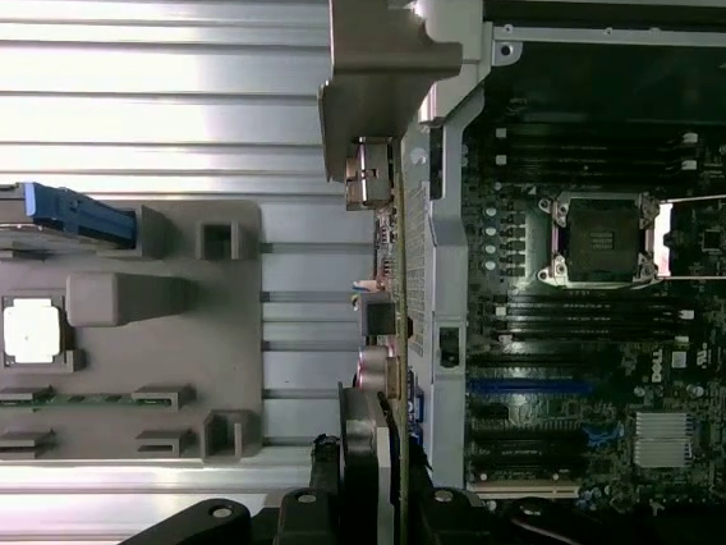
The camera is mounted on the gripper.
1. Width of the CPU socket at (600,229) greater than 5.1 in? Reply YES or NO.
NO
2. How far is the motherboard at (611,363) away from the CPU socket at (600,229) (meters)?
about 0.107 m
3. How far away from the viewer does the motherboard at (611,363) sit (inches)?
about 15.7 in
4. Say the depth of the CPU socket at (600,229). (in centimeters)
about 39.3 cm
